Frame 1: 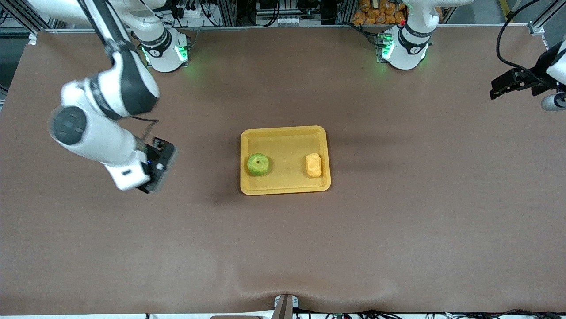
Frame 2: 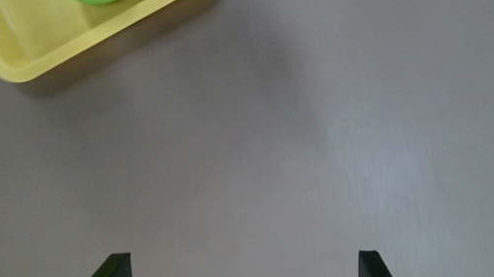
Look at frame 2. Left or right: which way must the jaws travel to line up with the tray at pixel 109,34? Left.
